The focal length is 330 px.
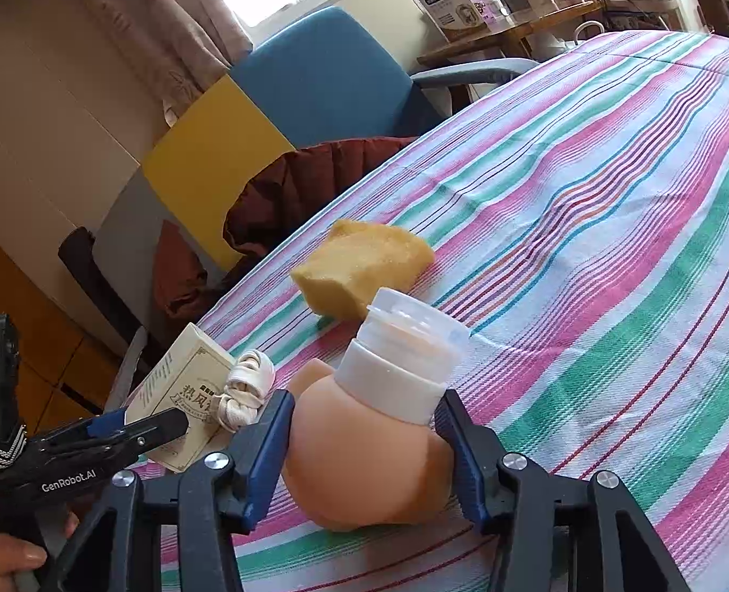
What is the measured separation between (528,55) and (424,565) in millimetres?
921

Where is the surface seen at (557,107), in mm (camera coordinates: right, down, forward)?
(170, -170, 219)

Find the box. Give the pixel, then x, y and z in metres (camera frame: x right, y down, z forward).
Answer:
[179, 392], at (-0.119, 0.061, 0.181)

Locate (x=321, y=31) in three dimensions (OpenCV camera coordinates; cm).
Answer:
(-11.6, -72.7, 67.8)

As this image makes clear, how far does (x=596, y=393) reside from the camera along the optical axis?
85 millimetres

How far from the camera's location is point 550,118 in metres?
0.212

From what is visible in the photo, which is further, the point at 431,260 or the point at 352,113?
the point at 352,113

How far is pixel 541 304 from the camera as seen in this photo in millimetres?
123

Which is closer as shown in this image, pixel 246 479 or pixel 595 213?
pixel 246 479

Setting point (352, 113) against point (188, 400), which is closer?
point (188, 400)

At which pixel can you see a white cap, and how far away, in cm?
(404, 355), 9.4 cm

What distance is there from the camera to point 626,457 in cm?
6.5

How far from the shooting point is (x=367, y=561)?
8.9 centimetres

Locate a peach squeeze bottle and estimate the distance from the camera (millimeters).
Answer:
(367, 472), 84 millimeters

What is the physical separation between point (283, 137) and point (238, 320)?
0.641m

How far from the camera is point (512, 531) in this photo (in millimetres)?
48

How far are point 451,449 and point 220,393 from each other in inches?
6.49

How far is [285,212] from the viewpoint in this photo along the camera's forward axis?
0.508m

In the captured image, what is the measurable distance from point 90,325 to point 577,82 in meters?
1.755

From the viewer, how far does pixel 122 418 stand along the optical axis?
191 mm
